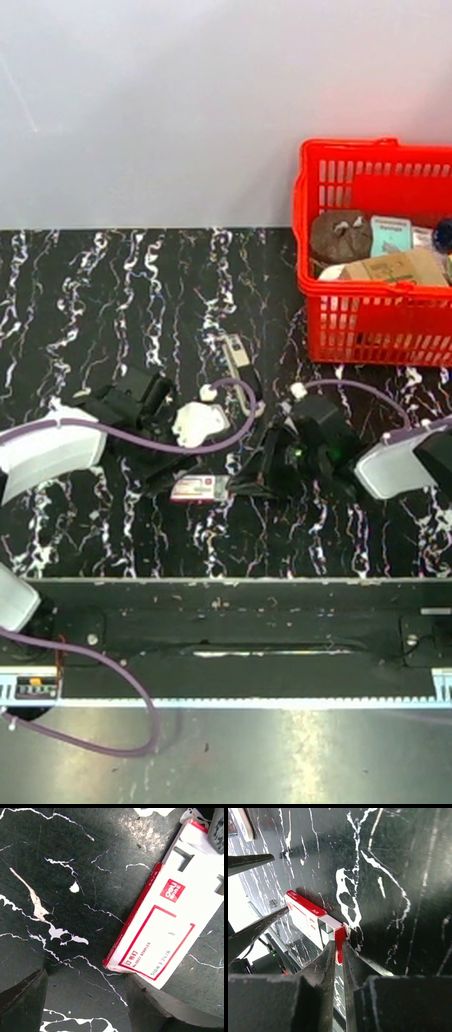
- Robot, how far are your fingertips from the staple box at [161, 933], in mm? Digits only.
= 56
